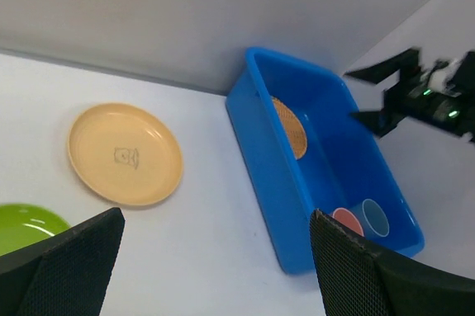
[request] If the photo were mistakenly rotated 180 degrees and then flipped left-to-right, which side of centre would the blue cup located at column 371, row 215 be on, left or right?
(A) right (B) left
[reply] A
[request] If the two vertical halves of the frame changed places, would the blue cup located at column 371, row 215 be found to the right of the centre line?
(A) yes (B) no
[reply] B
